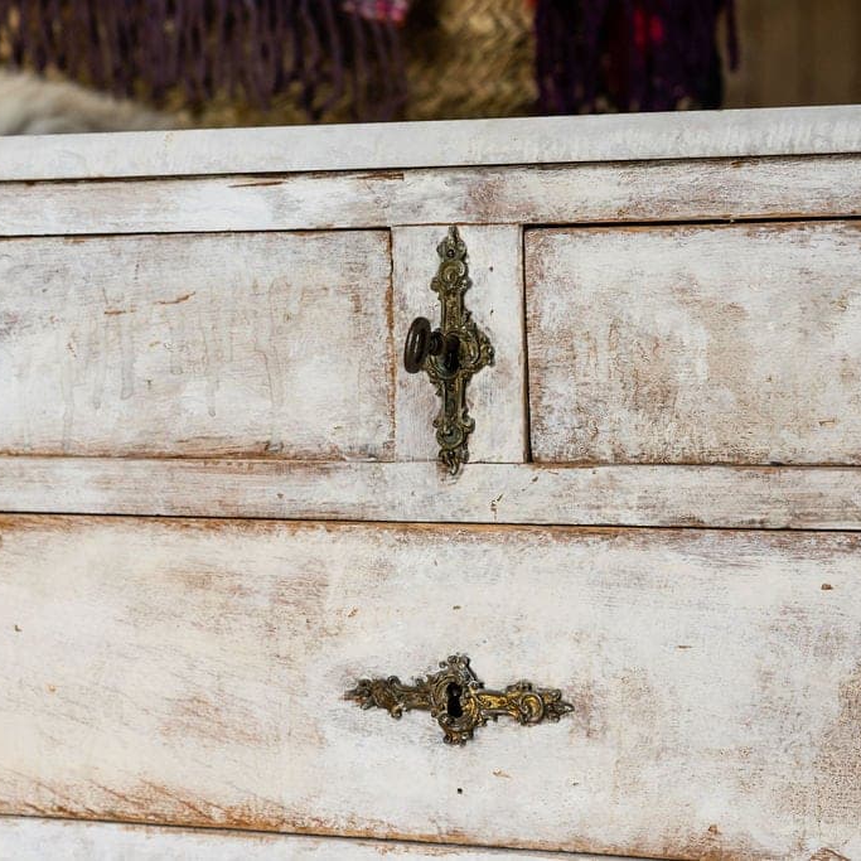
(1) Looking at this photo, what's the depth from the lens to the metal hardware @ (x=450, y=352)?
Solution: That's 802 mm.
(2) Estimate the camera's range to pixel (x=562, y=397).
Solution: I'd estimate 803 mm.
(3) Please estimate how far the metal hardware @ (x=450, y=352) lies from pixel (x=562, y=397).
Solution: Roughly 57 mm.
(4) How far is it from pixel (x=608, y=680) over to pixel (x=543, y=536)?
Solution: 74 mm or so.
